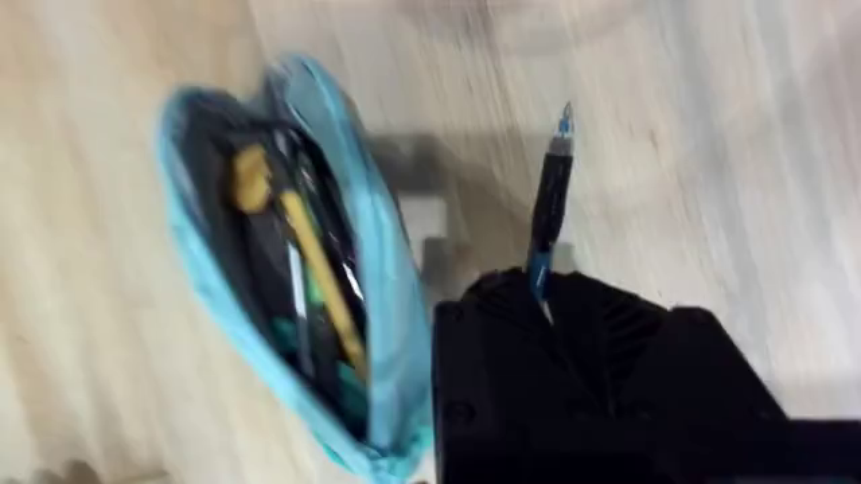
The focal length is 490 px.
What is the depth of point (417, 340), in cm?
23.1
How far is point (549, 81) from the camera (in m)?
0.289
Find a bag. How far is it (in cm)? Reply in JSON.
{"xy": [205, 114], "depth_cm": 24.6}
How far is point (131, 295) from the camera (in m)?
0.318
